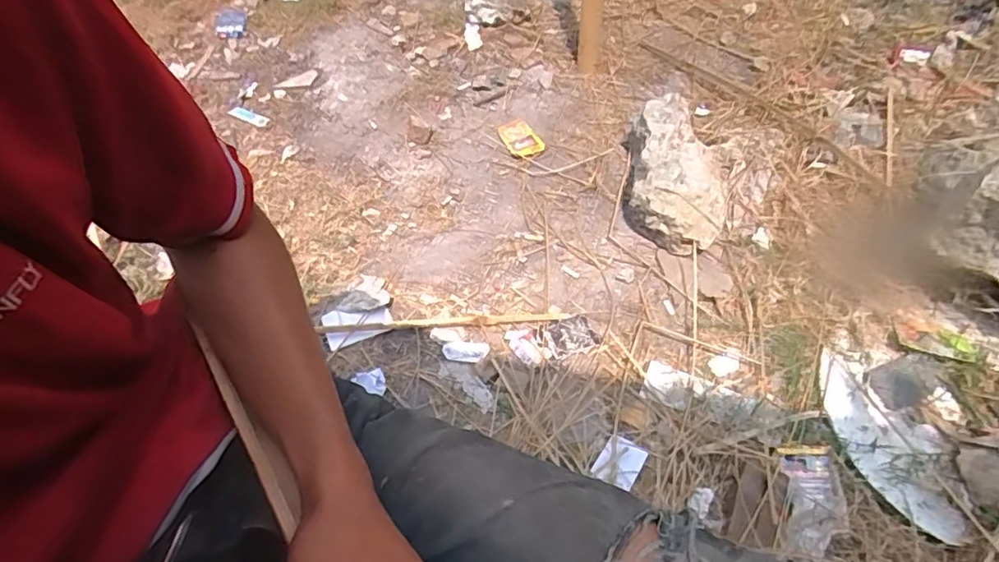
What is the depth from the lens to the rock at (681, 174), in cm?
99.2
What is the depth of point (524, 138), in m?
1.121
